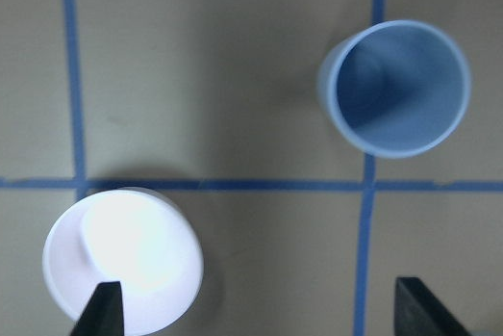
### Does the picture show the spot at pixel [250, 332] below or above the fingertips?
Below.

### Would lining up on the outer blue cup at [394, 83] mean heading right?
Yep.

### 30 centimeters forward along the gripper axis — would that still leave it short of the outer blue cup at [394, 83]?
Nope.

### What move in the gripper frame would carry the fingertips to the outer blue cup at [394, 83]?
Right by 12.0 centimeters / up by 7.3 centimeters / forward by 18.6 centimeters.

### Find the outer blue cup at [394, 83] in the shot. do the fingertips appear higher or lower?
Lower.

